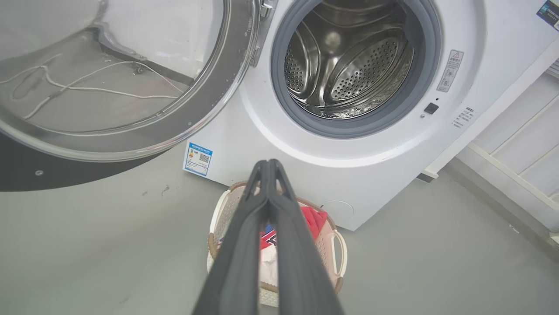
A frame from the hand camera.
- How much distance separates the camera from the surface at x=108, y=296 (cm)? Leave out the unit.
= 41
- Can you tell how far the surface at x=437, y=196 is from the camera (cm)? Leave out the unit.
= 123
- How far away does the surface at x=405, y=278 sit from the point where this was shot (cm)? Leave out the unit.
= 71
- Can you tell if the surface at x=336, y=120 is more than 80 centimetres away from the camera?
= no
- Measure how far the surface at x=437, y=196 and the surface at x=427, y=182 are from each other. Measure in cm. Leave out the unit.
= 11
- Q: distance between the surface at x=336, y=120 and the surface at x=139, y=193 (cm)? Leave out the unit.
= 57
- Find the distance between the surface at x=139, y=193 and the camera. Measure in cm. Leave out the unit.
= 60
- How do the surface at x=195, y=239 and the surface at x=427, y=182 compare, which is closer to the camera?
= surface at x=195, y=239
